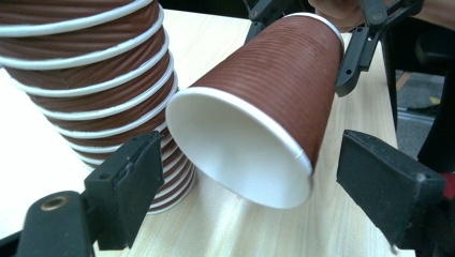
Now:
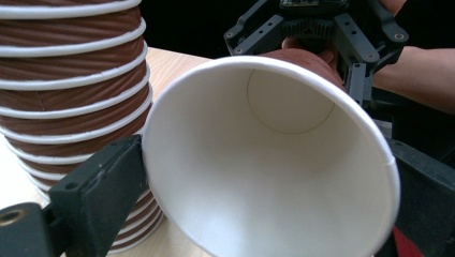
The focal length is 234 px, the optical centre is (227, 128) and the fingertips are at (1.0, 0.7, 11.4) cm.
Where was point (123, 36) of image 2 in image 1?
[135, 3]
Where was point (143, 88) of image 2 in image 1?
[163, 57]
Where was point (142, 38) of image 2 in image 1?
[156, 2]
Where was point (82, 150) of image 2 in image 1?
[110, 124]
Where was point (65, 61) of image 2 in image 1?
[80, 36]
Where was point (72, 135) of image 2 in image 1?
[99, 111]
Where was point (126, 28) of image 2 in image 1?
out of view
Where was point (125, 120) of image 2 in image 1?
[148, 92]
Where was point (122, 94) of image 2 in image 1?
[142, 66]
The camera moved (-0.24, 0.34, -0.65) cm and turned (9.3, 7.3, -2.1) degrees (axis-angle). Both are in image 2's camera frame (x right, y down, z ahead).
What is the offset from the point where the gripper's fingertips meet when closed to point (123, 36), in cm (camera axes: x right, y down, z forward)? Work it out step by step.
In image 1: (135, 3)
Lens distortion: small
With the camera's turn undone = (135, 3) rotated by (-9.3, -7.3, 2.1) degrees = (111, 39)
Shift in x = 111 − 123 = -12 px
Pixels from centre = 111 − 227 = -116 px
Depth = (focal length × move right − pixels from centre × move ahead) ÷ shift = (234 × (-0.24) − (-116) × (-0.65)) ÷ (-12) = (-56.16 − 75.4) ÷ (-12) = -131.56 ÷ (-12) = 11.0 cm
Right of the camera = (x − centre x) × depth ÷ focal length = (123 − 227) × 11.0 ÷ 234 = -4.9 cm
Down from the camera = (y − centre y) × depth ÷ focal length = (36 − 128) × 11.0 ÷ 234 = -4.3 cm
From the fingertips = (right, down, depth) − fingertips = (-4.9, -4.3, 11.0) − (1.0, 0.7, 11.4) = (-5.9, -5.0, -0.4) cm
Between the fingers? no
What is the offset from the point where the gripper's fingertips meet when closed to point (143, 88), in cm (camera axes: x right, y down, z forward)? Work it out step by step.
In image 1: (163, 57)
Lens distortion: small
With the camera's turn undone = (163, 57) rotated by (-9.3, -7.3, 2.1) degrees = (135, 92)
Shift in x = 135 − 143 = -8 px, too small to triangulate
Depth by eye ≈ 14.3 cm
Right of the camera = (x − centre x) × depth ÷ focal length = (143 − 227) × 14.3 ÷ 234 = -5.1 cm
Down from the camera = (y − centre y) × depth ÷ focal length = (88 − 128) × 14.3 ÷ 234 = -2.4 cm
From the fingertips = (right, down, depth) − fingertips = (-5.1, -2.4, 14.3) − (1.0, 0.7, 11.4) = (-6.1, -3.1, 2.9) cm
Between the fingers? no
